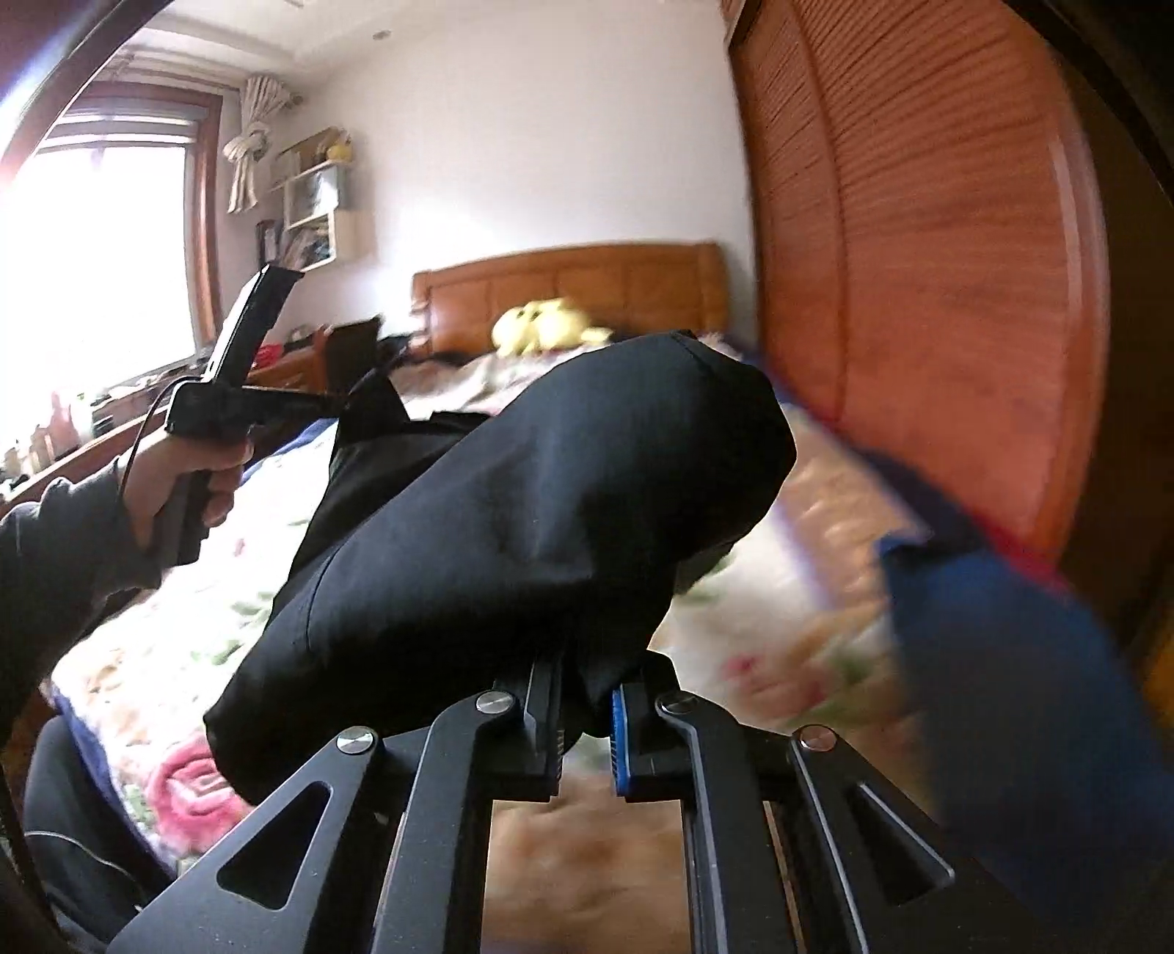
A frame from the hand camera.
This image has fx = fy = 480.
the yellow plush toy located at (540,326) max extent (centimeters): 41
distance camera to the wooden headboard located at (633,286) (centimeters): 190
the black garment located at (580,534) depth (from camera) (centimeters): 10
